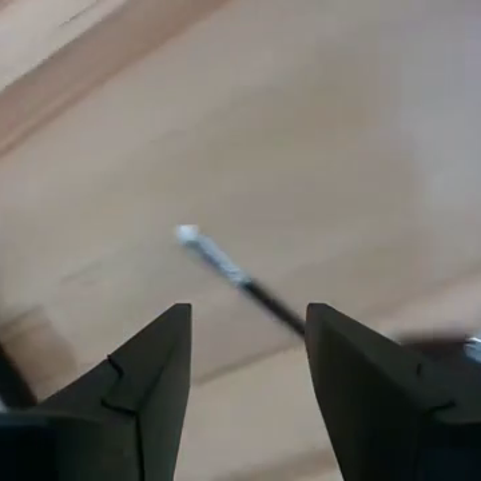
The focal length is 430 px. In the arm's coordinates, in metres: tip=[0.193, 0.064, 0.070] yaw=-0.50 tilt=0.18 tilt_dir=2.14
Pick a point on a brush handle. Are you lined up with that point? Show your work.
Brush handle: pixel (242, 278)
Spot straight below the gripper: (267, 236)
Error right in the picture ≈ -0.010 m
Error up in the picture ≈ -0.021 m
Picture right, in the arm's axes = (cos(yaw), sin(yaw)) = (cos(-0.50), sin(-0.50)) = (0.878, -0.479)
Picture up, in the arm's axes = (-sin(yaw), cos(yaw)) = (0.479, 0.878)
Move = error right * picture right + error up * picture up = -0.010 * (0.878, -0.479) + (-0.021) * (0.479, 0.878) = (-0.019, -0.014) m
Goal = tip + move = (0.193, 0.064) + (-0.019, -0.014) = (0.174, 0.050) m
Length of the move = sqrt((-0.019)^2 + (-0.014)^2) = 0.024 m
Lined up (within 0.02 m)? 0.024 >= 0.02, so no
